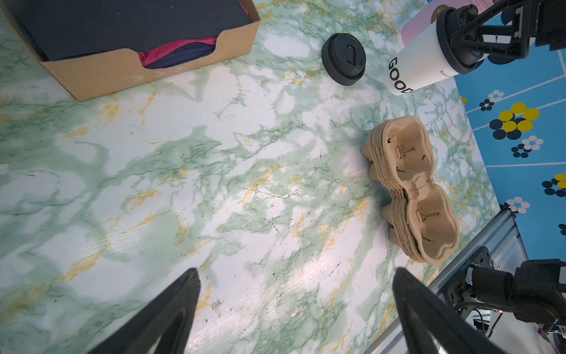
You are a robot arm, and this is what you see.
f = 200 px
L/R offset from the jaws to the brown two-cup pulp carrier seen at (x=413, y=190):
right: 7.4in
end effector centering move for the cardboard box seen at (x=101, y=73):
left: 7.0in, up: 3.0in
Up/down (gripper camera) from the gripper axis to the black lid seen at (x=453, y=45):
up
wrist-cam TCP alignment to the black napkin seen at (x=123, y=21):
left: 6.3in, up: 4.6in
the white paper cup seen at (x=413, y=67) alignment move from the tool axis:
right: 7.6in, up: 3.0in
the black lid seen at (x=453, y=45) lateral displacement from the jaws:
right: 8.4in
the brown two-cup pulp carrier seen at (x=413, y=190) forward distance from tips along the gripper's axis:
7.7in
